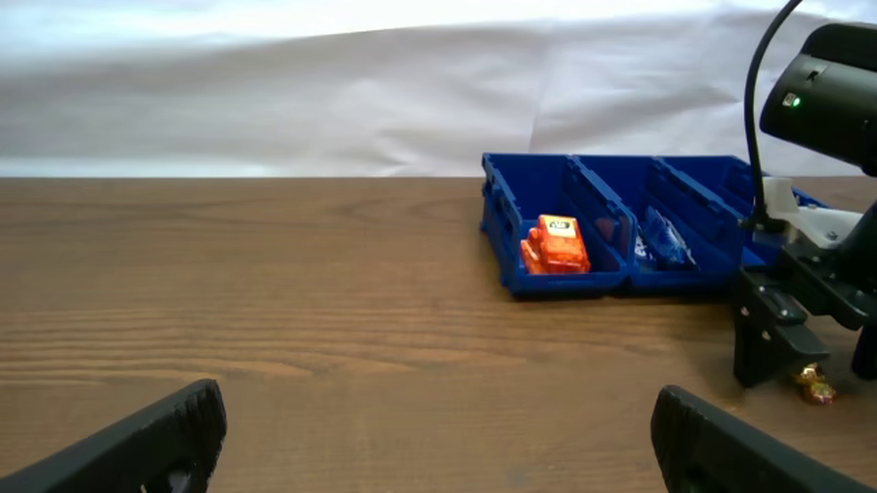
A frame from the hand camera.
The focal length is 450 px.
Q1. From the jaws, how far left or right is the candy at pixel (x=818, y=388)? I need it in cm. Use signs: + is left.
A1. -26.7

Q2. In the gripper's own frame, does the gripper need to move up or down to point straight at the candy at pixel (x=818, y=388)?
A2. down

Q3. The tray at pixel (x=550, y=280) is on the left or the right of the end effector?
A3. right

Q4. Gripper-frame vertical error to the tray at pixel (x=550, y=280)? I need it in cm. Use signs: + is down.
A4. 12.0

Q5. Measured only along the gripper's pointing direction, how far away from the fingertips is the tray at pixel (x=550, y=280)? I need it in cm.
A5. 26.2

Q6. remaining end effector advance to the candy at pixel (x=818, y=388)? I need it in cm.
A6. 18.3

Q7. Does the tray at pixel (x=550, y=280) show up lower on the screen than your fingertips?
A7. no

